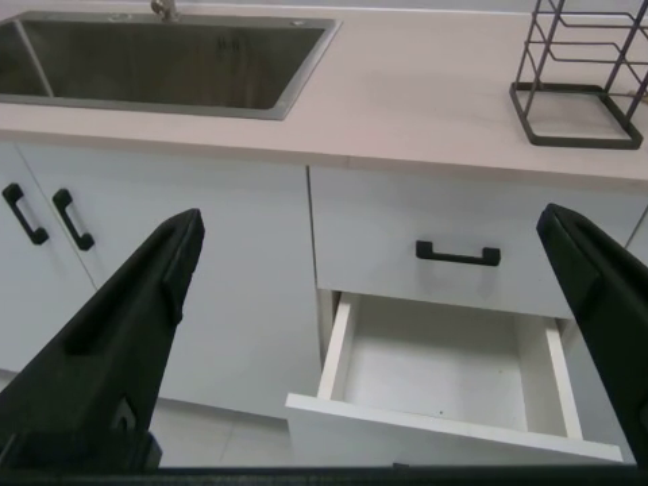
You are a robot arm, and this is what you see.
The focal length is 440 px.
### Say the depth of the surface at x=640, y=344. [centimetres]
8.5 cm

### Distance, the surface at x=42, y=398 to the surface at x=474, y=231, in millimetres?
505 mm

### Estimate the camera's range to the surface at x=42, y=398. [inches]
2.8 in

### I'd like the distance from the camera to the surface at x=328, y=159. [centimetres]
47.7 cm

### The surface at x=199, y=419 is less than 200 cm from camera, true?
yes

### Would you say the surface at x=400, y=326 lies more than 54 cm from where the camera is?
yes

